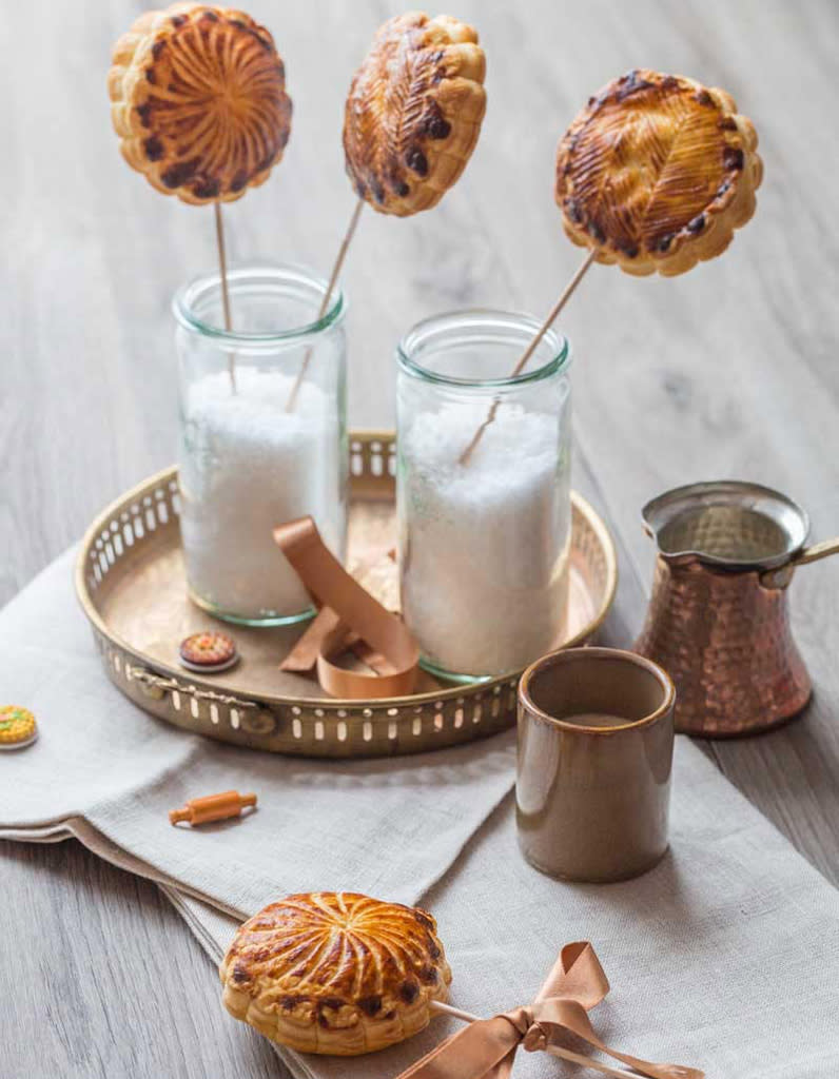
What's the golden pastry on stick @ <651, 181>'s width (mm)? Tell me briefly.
roughly 72 mm
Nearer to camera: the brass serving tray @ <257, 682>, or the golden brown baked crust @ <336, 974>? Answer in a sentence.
The golden brown baked crust is closest.
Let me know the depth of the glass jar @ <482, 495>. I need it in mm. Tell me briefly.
Roughly 941 mm.
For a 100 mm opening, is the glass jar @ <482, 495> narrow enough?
yes
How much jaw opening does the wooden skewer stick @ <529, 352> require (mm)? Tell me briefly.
3 mm or so.
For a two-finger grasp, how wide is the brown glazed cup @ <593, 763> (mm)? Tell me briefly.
56 mm or so.
